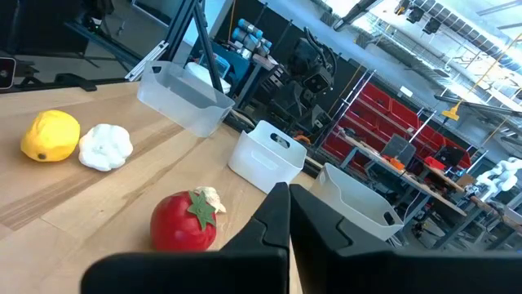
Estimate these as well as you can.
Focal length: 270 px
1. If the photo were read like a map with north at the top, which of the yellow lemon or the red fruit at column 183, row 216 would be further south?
the red fruit
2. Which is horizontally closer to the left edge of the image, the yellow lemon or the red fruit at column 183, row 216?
the yellow lemon
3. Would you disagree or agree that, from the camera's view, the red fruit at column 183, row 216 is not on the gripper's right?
agree
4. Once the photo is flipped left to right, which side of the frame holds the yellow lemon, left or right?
right
